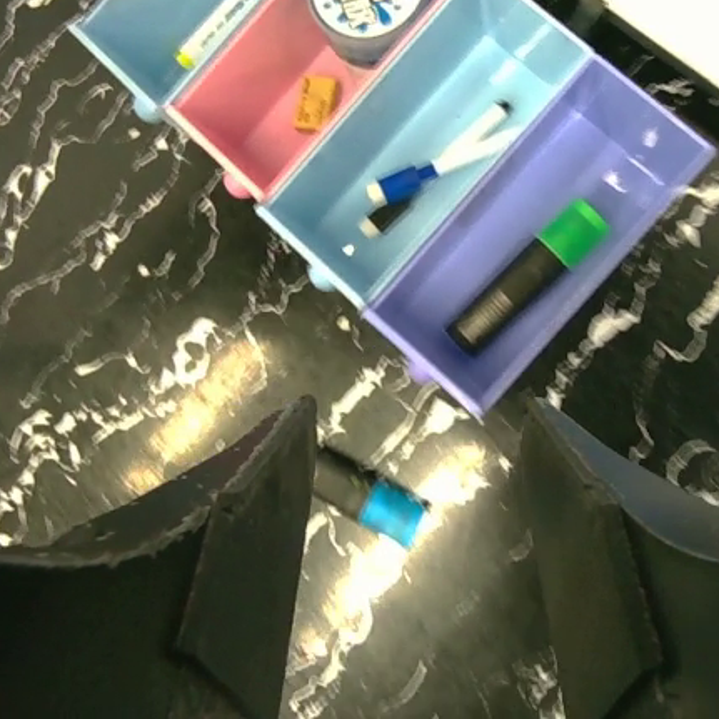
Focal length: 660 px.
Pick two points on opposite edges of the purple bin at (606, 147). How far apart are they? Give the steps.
Actual size ≈ 17.0 cm
Edges: (417, 371), (655, 102)
Size in pixels = √((655 − 417)² + (371 − 102)²) = 359 px
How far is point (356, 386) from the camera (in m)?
0.392
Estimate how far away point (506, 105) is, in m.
0.377
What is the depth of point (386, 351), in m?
0.391
